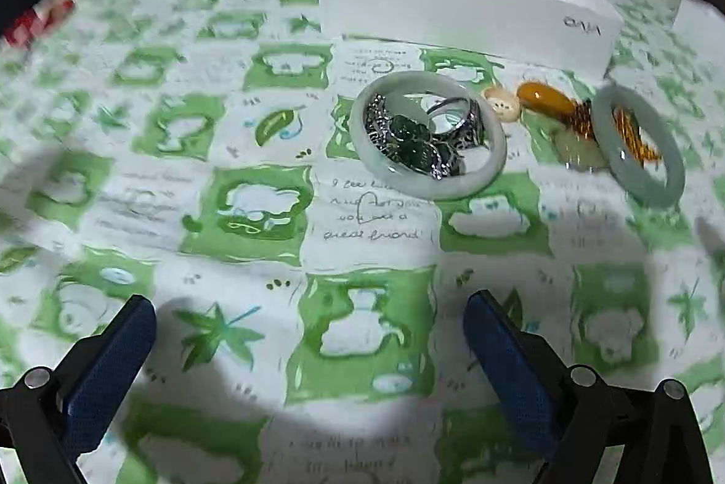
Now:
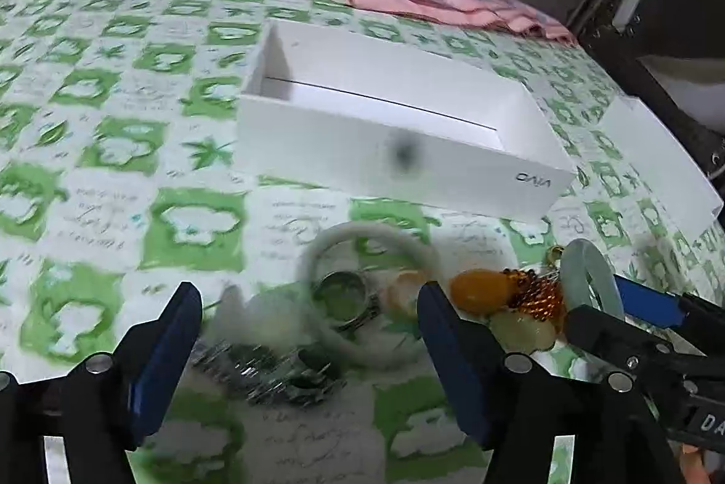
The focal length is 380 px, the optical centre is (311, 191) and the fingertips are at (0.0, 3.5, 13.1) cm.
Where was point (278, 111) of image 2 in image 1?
out of view
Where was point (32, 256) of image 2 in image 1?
[151, 97]
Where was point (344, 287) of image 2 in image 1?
[415, 98]
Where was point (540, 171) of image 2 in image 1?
[587, 17]
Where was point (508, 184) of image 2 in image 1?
[560, 31]
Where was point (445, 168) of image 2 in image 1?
[501, 14]
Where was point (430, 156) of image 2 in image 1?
[484, 1]
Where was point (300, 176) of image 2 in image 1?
[377, 32]
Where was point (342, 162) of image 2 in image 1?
[412, 18]
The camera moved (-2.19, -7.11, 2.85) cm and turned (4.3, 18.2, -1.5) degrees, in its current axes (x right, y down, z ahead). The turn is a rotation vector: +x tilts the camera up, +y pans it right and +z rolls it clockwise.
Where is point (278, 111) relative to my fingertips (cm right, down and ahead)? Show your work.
Match in image 1: out of view, so can't triangulate
Depth ≈ 16.2 cm
Right of the camera = (x − centre x) × depth ÷ focal length = (278 − 311) × 16.2 ÷ 380 = -1.4 cm
Down from the camera = (y − centre y) × depth ÷ focal length = (111 − 191) × 16.2 ÷ 380 = -3.4 cm
From the fingertips = (right, down, depth) − fingertips = (-1.4, -3.4, 16.2) − (0.0, 3.5, 13.1) = (-1.4, -6.9, 3.1) cm
Between the fingers? no
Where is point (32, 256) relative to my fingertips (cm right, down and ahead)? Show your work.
Match in image 1: (151, 97)
Lens distortion: too large to triangulate
Depth ≈ 13.1 cm
Right of the camera ≈ -12.2 cm
Down from the camera ≈ 2.9 cm
From the fingertips = (right, down, depth) − fingertips = (-12.2, 2.9, 13.1) − (0.0, 3.5, 13.1) = (-12.2, -0.6, 0.0) cm
Between the fingers? no
